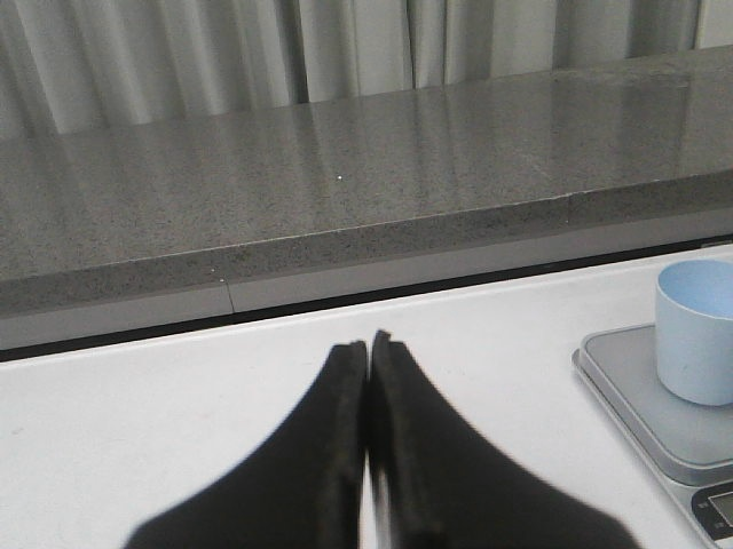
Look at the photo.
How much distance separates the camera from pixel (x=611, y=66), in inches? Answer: About 44.9 inches
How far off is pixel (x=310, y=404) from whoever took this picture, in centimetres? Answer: About 9.3 centimetres
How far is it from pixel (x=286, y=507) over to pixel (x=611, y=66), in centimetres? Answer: About 125.1 centimetres
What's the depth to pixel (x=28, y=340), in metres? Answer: About 0.597 metres
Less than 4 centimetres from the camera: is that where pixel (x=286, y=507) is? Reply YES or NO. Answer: NO
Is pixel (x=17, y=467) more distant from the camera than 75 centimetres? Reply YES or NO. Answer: NO
